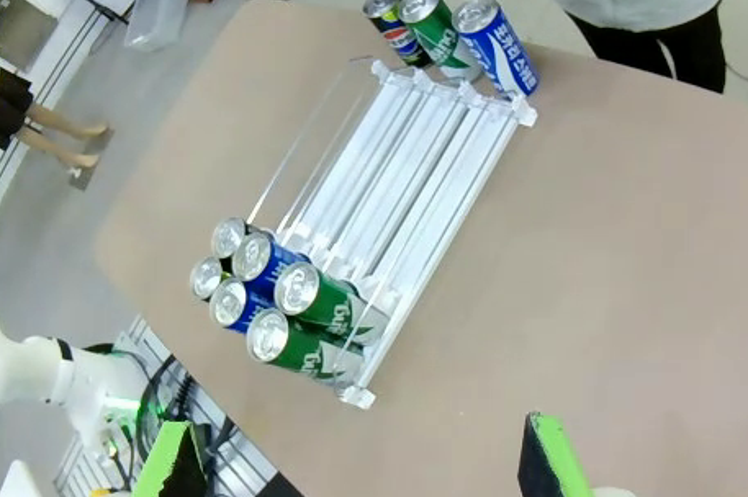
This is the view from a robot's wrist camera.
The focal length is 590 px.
- required jaw opening for the green can at pixel (319, 301): 5.3 centimetres.
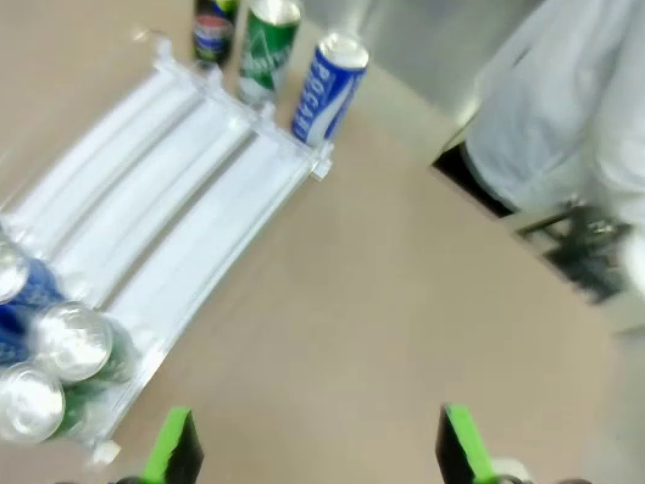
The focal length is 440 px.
- required jaw opening for the blue Pocari Sweat can at pixel (337, 70): 4.8 centimetres.
